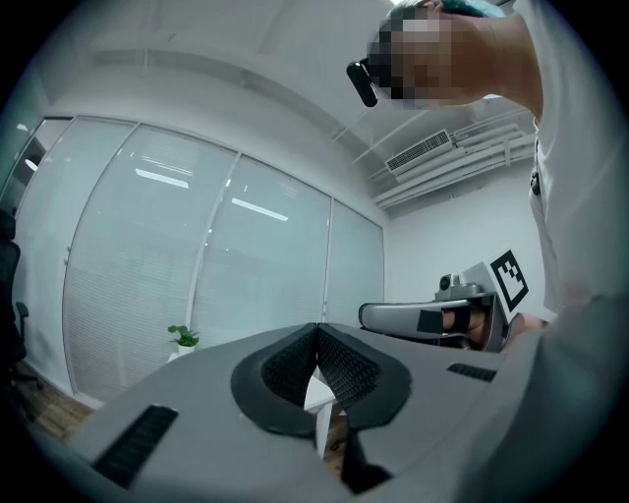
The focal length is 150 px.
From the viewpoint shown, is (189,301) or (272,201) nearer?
(189,301)

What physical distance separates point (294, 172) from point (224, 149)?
2.391 feet

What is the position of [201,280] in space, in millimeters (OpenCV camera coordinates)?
(-780, 206, 859)

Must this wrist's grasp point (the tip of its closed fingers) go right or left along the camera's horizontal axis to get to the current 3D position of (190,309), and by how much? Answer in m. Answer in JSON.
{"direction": "left", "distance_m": 0.824}

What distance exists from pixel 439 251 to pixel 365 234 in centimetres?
109.7

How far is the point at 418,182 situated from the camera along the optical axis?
1.731 meters

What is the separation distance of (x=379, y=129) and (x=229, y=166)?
6.797ft

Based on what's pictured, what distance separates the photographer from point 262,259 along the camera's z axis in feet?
3.760

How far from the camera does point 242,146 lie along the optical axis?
1.165 m

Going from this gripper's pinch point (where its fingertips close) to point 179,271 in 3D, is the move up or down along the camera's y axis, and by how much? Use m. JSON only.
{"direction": "down", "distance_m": 0.087}

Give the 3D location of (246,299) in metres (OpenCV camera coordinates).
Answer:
(-0.518, 0.362, 1.012)

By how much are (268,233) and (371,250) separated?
1461 mm

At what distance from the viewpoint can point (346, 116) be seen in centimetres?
155.9

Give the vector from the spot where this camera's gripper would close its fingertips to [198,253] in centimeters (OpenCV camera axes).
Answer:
(-81.1, -3.0, 74.4)

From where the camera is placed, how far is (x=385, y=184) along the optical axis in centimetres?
246.1

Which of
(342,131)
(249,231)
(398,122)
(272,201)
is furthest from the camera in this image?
(342,131)

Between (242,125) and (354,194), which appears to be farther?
(354,194)

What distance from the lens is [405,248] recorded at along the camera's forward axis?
2.119 meters

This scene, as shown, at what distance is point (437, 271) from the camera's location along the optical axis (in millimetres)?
1651

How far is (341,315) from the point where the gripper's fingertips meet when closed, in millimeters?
1556

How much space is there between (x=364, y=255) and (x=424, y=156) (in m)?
1.536

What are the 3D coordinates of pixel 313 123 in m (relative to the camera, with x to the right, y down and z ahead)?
(-0.045, -1.934, 1.838)

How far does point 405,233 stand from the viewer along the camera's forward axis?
7.200ft

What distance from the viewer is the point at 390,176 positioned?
2312 millimetres

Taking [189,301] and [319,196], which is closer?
[189,301]

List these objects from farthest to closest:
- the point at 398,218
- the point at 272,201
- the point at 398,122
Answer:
the point at 398,218, the point at 398,122, the point at 272,201

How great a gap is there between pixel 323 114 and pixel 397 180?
1.468 m
